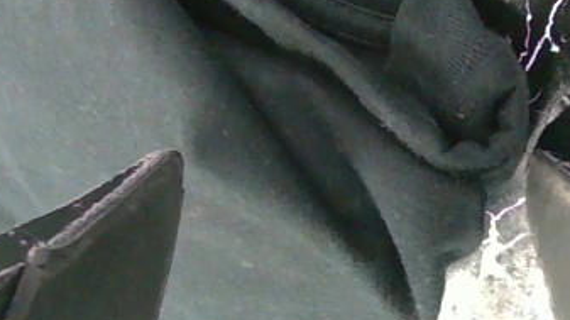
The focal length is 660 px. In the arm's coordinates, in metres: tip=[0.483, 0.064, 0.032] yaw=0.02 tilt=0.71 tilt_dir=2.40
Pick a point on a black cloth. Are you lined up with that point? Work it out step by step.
Black cloth: pixel (12, 41)
Spot straight below the gripper: (352, 164)
Offset right in the image ≈ -0.109 m
Offset up in the image ≈ 0.012 m
Image right, in the arm's axes = (cos(yaw), sin(yaw)) = (cos(0.02), sin(0.02)) = (1.000, 0.020)
Image up, in the arm's axes = (-sin(yaw), cos(yaw)) = (-0.020, 1.000)
Move = offset right · image right + offset up · image up = -0.109 · (1.000, 0.020) + 0.012 · (-0.020, 1.000) = (-0.109, 0.010) m
Target = tip + move = (0.483, 0.064) + (-0.109, 0.010) = (0.374, 0.074) m
Length of the move = √((-0.109)² + 0.010²) = 0.109 m
Lined up (within 0.02 m)? 0.109 ≥ 0.02, so no
